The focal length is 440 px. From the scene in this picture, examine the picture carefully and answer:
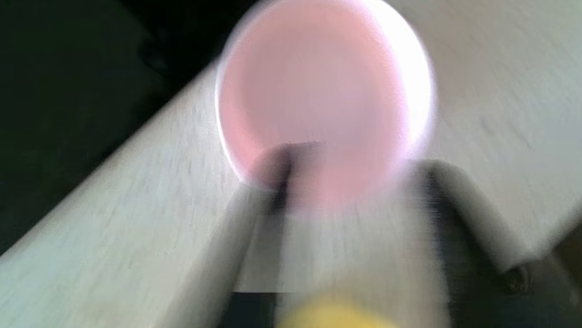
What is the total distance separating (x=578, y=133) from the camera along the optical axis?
33.0 centimetres

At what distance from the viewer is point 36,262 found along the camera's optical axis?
273mm

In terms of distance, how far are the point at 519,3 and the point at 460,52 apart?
5.4 centimetres

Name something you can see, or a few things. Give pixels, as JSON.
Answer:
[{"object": "pink bowl", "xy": [323, 92]}]

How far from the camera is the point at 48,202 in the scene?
26.6 centimetres

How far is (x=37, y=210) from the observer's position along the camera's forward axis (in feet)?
0.872

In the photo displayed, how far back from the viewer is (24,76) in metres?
0.250

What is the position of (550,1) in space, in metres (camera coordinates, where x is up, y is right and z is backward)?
(0.113, 0.180, -0.298)

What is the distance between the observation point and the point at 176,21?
258 mm

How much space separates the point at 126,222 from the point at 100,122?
0.207ft

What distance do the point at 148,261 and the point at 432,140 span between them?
8.14 inches

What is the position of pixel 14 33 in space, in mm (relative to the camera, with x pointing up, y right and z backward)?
(69, -146, -245)

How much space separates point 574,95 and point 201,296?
31.1 cm

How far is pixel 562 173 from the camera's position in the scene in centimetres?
33.6

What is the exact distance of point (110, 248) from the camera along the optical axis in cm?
28.1
